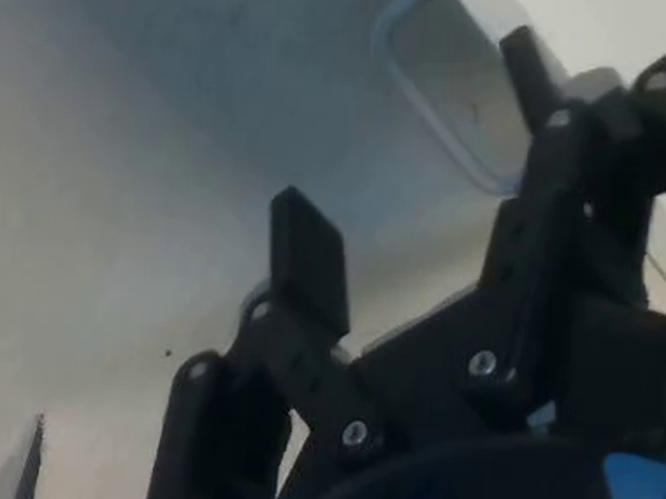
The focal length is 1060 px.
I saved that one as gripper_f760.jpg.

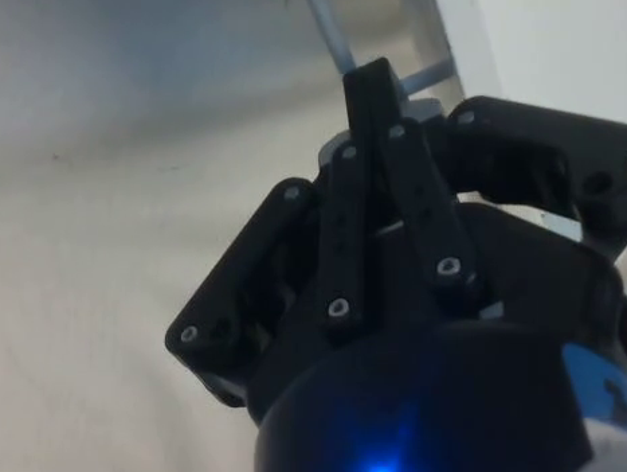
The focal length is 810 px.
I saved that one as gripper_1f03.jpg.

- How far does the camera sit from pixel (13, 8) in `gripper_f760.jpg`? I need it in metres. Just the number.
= 0.459
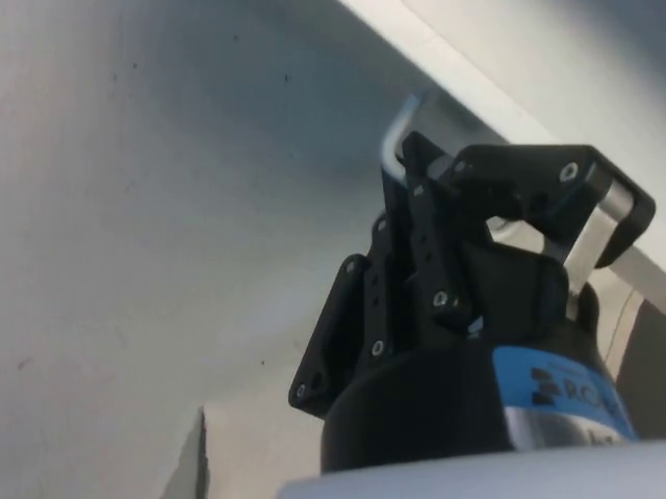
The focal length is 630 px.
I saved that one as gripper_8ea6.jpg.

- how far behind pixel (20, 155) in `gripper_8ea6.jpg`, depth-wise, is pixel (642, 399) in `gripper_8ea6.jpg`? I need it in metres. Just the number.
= 0.186
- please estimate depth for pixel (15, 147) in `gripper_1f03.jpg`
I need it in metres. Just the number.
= 0.437
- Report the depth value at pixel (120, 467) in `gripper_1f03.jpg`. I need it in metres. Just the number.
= 0.598
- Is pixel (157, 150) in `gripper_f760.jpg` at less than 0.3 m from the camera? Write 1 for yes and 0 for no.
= 0
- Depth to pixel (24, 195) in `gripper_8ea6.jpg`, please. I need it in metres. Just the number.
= 0.487
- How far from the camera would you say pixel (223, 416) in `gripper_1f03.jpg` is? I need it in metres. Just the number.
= 0.626
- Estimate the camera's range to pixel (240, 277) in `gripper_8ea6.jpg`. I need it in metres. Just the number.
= 0.540
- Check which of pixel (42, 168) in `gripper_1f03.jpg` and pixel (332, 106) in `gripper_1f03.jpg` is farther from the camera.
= pixel (332, 106) in `gripper_1f03.jpg`
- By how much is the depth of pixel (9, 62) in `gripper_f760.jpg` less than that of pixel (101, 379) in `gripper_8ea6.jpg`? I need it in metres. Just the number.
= 0.080
